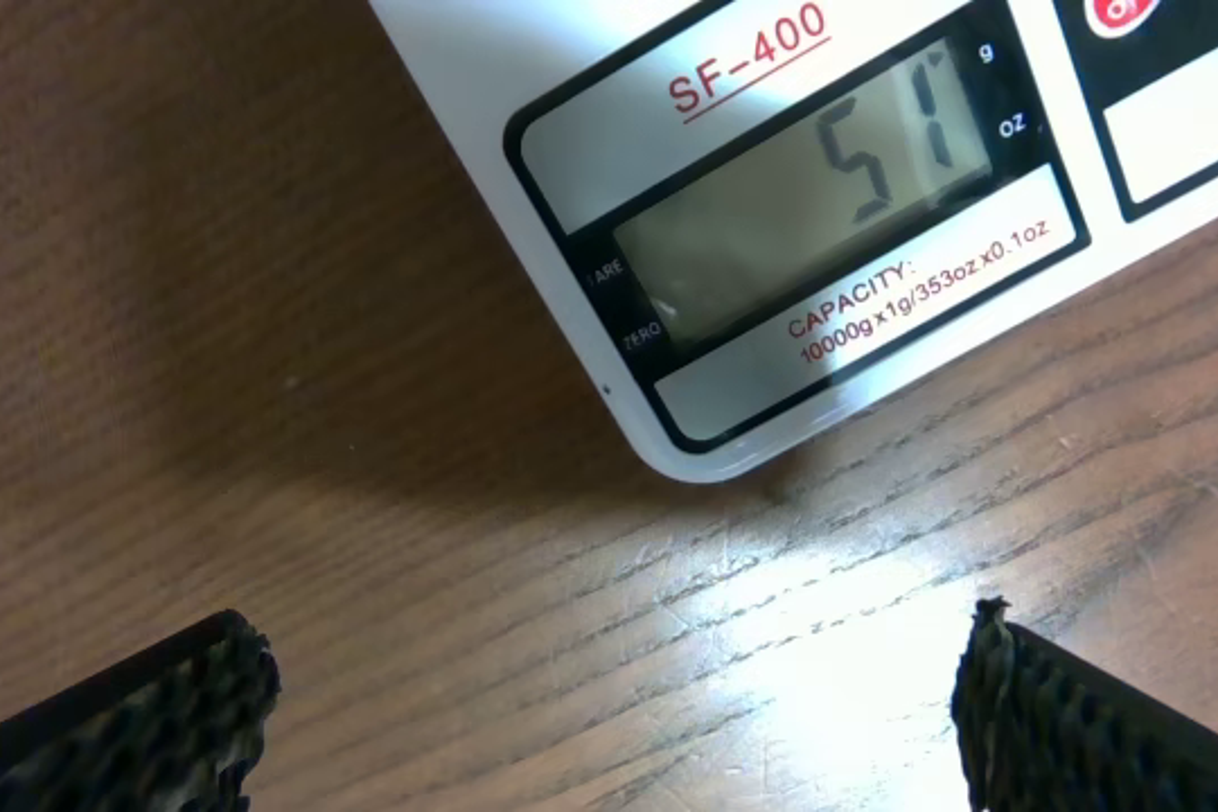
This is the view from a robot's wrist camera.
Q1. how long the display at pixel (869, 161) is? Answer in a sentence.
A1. The longest measurement of the display at pixel (869, 161) is around 5.1 cm.

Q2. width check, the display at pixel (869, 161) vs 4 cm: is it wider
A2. Nope

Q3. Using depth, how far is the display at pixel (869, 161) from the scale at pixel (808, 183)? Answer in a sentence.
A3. The scale at pixel (808, 183) lies at a distance from the display at pixel (869, 161) of about 0.9 cm.

